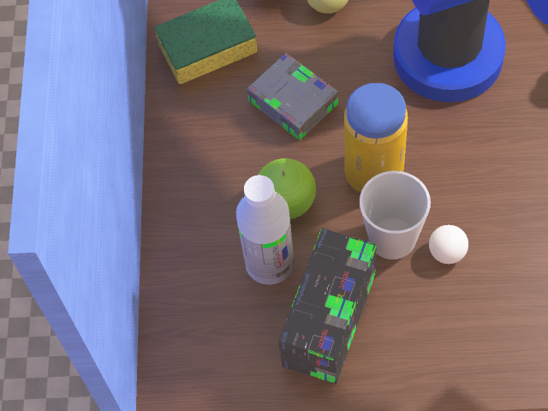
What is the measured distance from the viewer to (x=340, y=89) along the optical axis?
4.797ft

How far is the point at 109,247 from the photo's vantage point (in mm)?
1178

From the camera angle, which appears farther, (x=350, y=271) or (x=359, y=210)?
(x=359, y=210)

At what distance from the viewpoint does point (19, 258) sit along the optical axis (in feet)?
2.904

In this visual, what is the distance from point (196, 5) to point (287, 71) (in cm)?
17.1

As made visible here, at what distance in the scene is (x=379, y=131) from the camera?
49.85 inches

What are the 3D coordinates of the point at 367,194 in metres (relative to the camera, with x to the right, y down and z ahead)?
(0.101, -0.012, 1.310)

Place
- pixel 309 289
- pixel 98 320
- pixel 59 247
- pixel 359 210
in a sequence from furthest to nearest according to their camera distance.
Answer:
pixel 359 210 → pixel 309 289 → pixel 98 320 → pixel 59 247

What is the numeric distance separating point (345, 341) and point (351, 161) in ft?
0.675

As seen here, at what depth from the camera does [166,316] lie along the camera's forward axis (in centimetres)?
133.9

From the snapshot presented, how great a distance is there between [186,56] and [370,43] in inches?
8.93

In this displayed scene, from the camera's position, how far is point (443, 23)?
1.353 m

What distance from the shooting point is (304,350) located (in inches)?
48.56

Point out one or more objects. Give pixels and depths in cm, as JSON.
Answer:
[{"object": "cup", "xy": [394, 211], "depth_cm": 136.3}, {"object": "ball", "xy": [449, 244], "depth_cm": 131.4}]

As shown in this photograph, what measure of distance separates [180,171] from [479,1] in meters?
0.392

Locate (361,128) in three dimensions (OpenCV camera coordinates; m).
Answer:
(0.091, -0.080, 1.269)

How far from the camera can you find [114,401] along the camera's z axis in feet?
3.852

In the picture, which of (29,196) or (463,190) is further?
(463,190)
